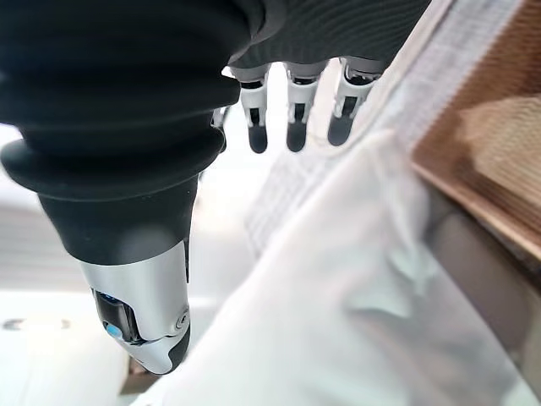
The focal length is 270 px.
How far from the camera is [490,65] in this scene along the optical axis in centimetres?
37.7

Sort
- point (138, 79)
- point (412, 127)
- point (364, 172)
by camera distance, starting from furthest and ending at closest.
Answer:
point (412, 127) > point (364, 172) > point (138, 79)

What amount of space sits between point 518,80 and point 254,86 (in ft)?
1.531

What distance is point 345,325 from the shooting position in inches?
11.92

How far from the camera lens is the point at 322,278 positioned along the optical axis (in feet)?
1.117

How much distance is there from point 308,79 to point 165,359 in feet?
0.456

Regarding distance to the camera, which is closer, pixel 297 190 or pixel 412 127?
pixel 412 127

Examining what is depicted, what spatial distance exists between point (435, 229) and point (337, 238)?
13.7 centimetres

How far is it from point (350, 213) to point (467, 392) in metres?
0.238

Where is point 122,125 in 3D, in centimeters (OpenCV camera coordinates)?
(-2.3, -1.6, 4.6)

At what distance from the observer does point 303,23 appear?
88mm

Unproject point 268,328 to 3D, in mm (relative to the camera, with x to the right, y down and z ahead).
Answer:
(13, 140, 329)

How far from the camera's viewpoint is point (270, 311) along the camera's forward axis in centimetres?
34.1

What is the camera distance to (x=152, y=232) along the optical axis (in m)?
0.061

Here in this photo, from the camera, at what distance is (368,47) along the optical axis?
0.105 metres

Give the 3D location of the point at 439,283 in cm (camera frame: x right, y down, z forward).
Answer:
(22.9, 8.6, 33.5)

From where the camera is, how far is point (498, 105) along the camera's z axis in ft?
1.274

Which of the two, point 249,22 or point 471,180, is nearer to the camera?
point 249,22

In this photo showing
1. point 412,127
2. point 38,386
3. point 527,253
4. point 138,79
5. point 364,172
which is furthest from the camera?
point 38,386

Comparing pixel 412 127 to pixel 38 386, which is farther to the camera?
pixel 38 386

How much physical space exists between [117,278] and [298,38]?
9.7 centimetres

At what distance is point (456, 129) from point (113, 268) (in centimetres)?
51.8

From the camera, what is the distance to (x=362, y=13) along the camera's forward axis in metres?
0.085
